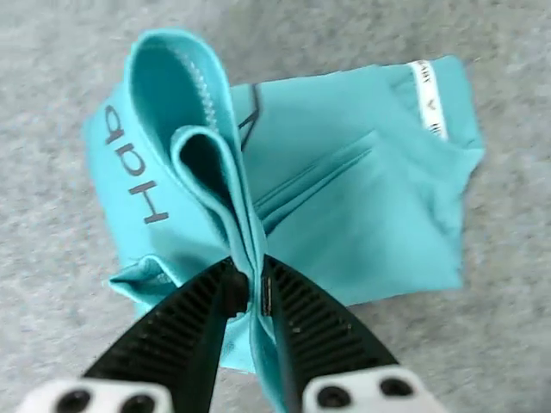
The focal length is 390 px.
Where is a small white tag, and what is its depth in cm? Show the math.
Pixel: (425, 77)
Edges: (419, 60), (438, 135)
Apparent size = √((438 - 419)² + (135 - 60)²) = 77 px
Actual size ≈ 4.2 cm
Distance = focal length · actual size / apparent size = 390 · 4.2 / 77 = 21.3 cm
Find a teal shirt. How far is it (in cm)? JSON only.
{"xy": [333, 174], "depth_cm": 20.8}
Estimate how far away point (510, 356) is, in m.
0.244
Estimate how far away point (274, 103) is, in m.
0.207
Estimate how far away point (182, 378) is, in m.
0.080
